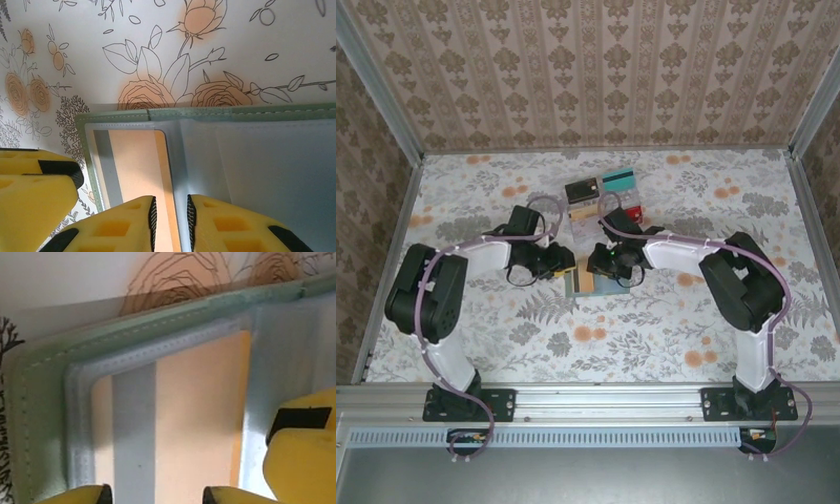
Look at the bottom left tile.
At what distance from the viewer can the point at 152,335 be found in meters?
0.105

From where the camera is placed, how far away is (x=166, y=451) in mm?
118

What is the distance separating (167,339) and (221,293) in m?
0.030

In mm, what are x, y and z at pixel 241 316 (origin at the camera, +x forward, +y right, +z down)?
(125, 20, -17)

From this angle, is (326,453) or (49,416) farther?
(326,453)

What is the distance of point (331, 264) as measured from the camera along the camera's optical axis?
0.169 meters

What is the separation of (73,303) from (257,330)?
5.7 centimetres

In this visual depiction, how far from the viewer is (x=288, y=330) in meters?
0.142

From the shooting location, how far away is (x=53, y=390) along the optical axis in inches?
3.61

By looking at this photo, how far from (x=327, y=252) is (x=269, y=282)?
35mm

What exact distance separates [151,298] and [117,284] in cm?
1.2

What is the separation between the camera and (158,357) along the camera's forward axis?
10.6 cm

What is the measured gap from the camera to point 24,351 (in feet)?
0.296

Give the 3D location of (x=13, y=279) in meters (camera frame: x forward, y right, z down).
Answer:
(0.086, -0.030, -0.019)

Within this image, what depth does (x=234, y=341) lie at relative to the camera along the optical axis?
0.125m

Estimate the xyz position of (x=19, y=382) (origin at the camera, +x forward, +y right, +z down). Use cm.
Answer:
(8.8, -2.9, 0.1)

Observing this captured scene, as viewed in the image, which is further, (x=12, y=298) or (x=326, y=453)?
(x=326, y=453)

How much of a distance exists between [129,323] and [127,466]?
3.3 centimetres

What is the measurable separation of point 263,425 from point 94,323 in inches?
2.79

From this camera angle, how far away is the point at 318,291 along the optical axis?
0.503 feet
